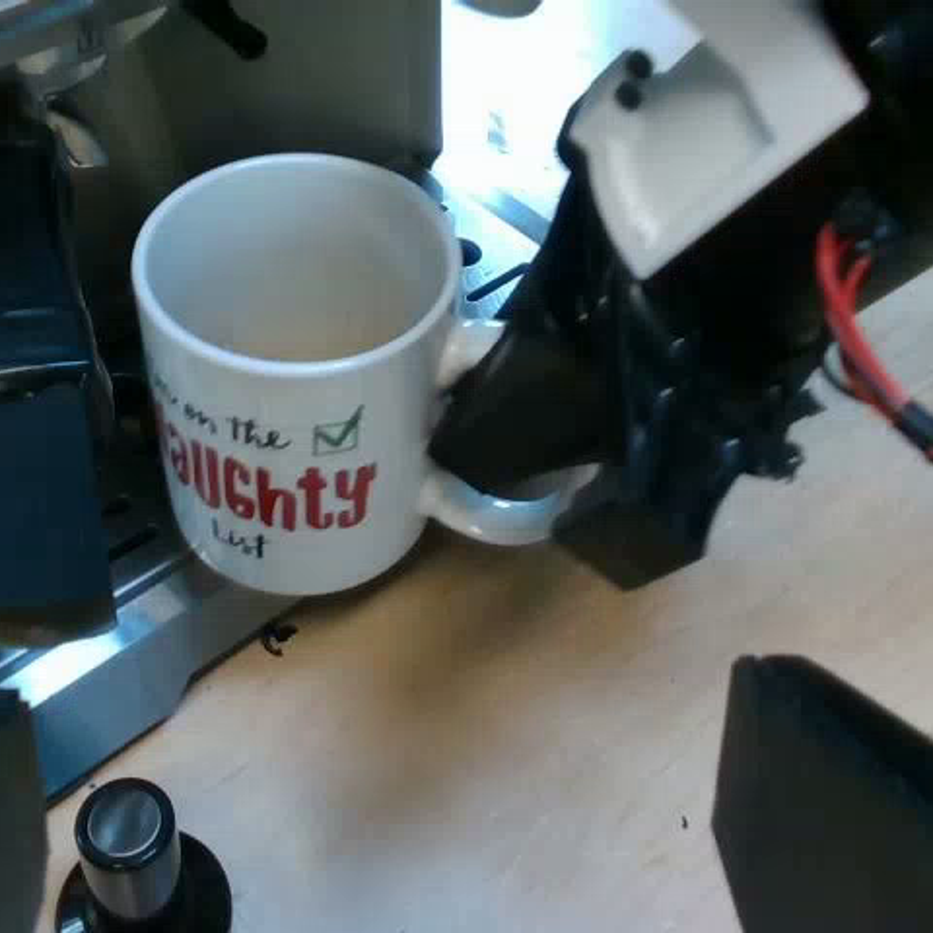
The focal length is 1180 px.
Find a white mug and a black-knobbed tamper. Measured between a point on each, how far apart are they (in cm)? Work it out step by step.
White mug: at (288, 370), depth ≈ 26.4 cm
Black-knobbed tamper: at (137, 856), depth ≈ 28.8 cm
Gap across the image ≈ 12.2 cm
Depth gap = 28.8 − 26.4 = 2.4 cm
Total distance = √(gap across the image² + depth gap²) = √(12.2² + 2.4²) = 12.4 cm
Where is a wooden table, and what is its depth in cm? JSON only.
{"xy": [483, 720], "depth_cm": 39.4}
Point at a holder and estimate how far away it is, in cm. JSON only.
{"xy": [26, 428], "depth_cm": 20.7}
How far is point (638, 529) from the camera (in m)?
0.23
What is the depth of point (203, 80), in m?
0.40
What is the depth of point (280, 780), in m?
0.38
